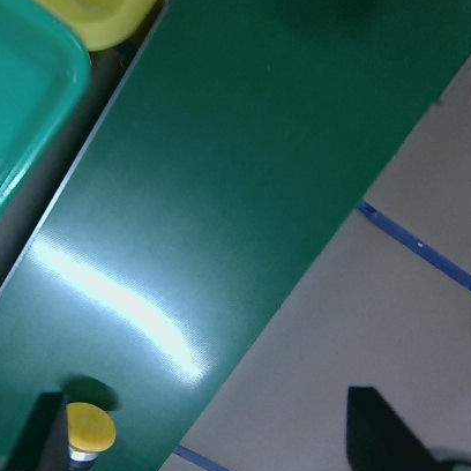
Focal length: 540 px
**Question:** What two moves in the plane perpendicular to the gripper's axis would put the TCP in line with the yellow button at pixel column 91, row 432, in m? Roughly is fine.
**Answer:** left: 0.06 meters; down: 0.09 meters

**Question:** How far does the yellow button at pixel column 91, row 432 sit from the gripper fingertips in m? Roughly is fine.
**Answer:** 0.19 meters

